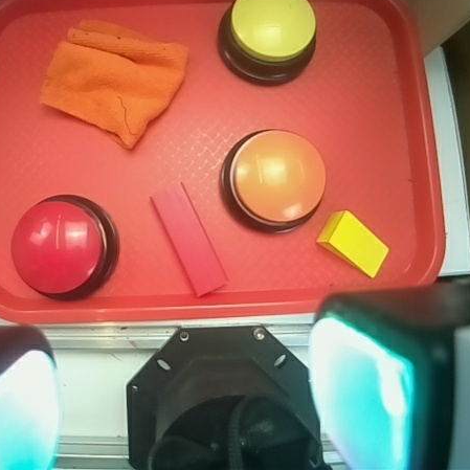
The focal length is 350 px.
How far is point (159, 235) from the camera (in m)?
0.297
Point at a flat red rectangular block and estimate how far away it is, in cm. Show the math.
Position in the image: (187, 241)
Endpoints: (173, 246), (204, 231)
Span in the image = √((204 − 173)² + (246 − 231)²) = 34 px
Physical span ≈ 2.9 cm
Distance = focal length × physical span / span in the image = 350 × 2.9 / 34 = 29.9 cm
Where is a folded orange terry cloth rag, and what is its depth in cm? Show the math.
Position in the image: (114, 90)
Endpoints: (57, 45), (168, 104)
Span in the image = √((168 − 57)² + (104 − 45)²) = 126 px
Physical span ≈ 11.4 cm
Distance = focal length × physical span / span in the image = 350 × 11.4 / 126 = 31.7 cm
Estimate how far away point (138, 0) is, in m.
0.312
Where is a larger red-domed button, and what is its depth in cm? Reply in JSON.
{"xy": [61, 245], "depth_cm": 25.8}
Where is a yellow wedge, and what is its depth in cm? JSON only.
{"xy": [355, 243], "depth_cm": 28.2}
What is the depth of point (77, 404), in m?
0.288
